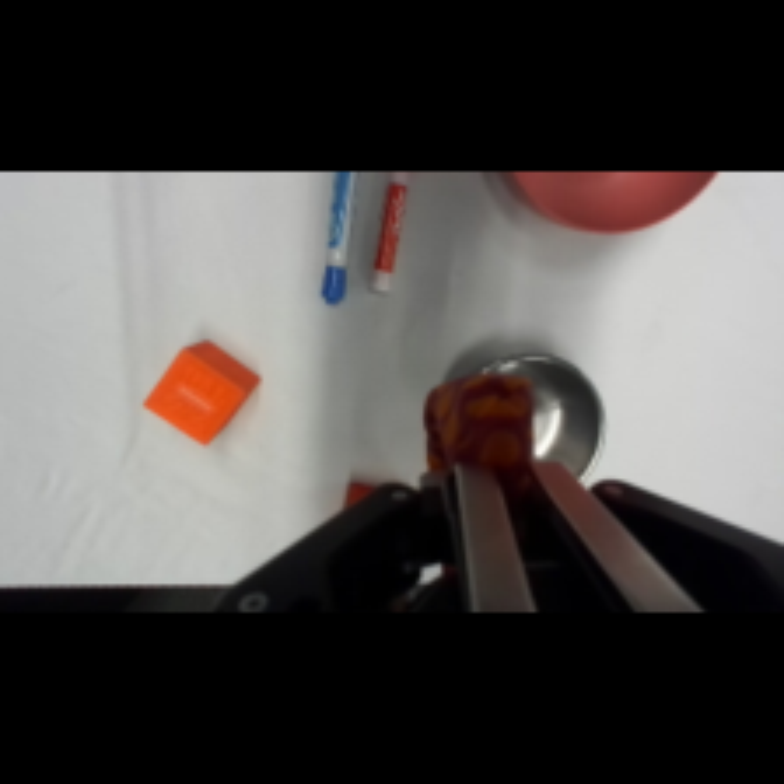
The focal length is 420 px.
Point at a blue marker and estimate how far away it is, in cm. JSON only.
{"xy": [337, 274], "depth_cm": 34.3}
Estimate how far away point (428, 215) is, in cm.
35.0
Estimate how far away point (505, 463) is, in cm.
11.8
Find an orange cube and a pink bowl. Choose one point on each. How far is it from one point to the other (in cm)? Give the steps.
Orange cube: at (204, 386), depth ≈ 31.8 cm
Pink bowl: at (607, 201), depth ≈ 34.2 cm
Difference across the image ≈ 34.9 cm
Depth difference = 34.2 - 31.8 = 2.4 cm
Total distance = √(difference across the image² + depth difference²) = √(34.9² + 2.4²) = 35.0 cm
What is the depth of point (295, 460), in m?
0.39
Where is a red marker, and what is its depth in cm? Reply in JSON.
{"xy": [397, 190], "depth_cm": 32.9}
